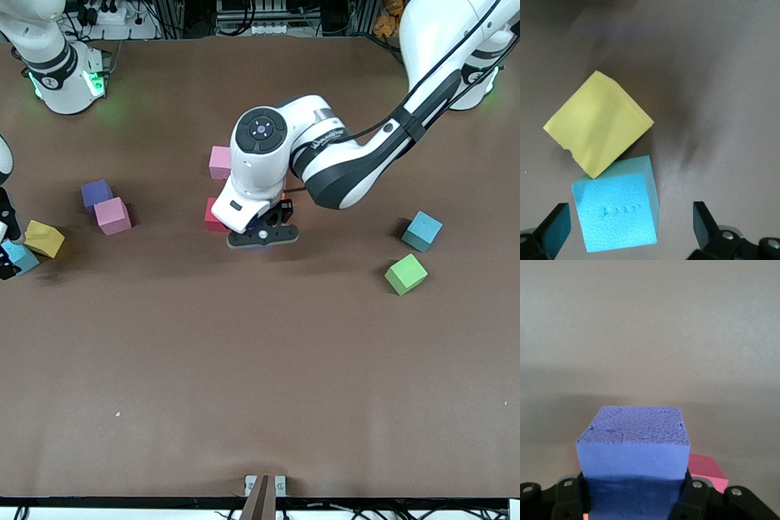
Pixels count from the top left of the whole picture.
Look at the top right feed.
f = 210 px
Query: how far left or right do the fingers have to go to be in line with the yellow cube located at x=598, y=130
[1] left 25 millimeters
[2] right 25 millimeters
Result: 1
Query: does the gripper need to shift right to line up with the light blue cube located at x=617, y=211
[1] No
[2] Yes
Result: 1
